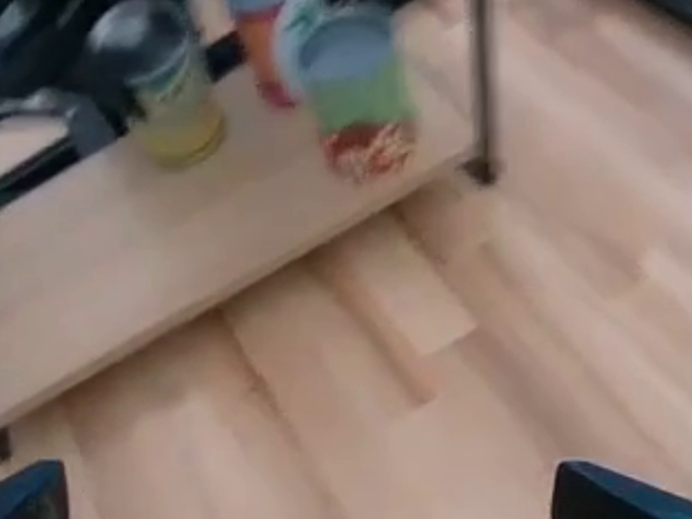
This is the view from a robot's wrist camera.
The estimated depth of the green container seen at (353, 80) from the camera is 41.2 centimeters.
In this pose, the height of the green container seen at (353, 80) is 12.6 centimeters.
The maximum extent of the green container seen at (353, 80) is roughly 10.2 centimeters.
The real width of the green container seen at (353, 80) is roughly 6.0 centimeters.
